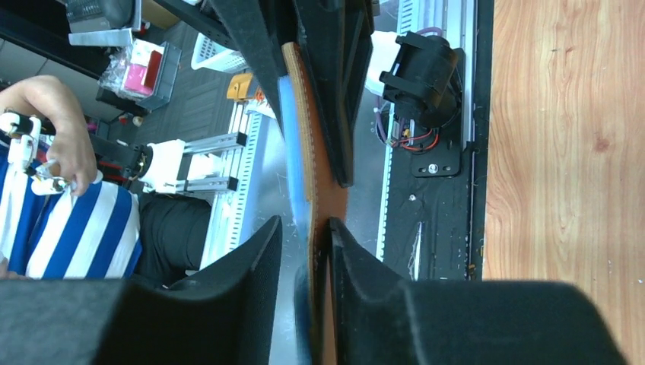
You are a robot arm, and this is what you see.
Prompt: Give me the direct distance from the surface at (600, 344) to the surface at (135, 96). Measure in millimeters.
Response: The estimated distance from the surface at (135, 96) to the surface at (600, 344) is 3852 mm.

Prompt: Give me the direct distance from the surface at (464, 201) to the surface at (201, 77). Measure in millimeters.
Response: The estimated distance from the surface at (201, 77) to the surface at (464, 201) is 2952 mm.

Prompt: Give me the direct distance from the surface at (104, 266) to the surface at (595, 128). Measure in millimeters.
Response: The estimated distance from the surface at (595, 128) to the surface at (104, 266) is 1065 mm.

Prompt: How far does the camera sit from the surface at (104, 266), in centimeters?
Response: The range from the camera to the surface at (104, 266) is 87.4 cm.

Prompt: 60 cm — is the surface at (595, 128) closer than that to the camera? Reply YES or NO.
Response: YES

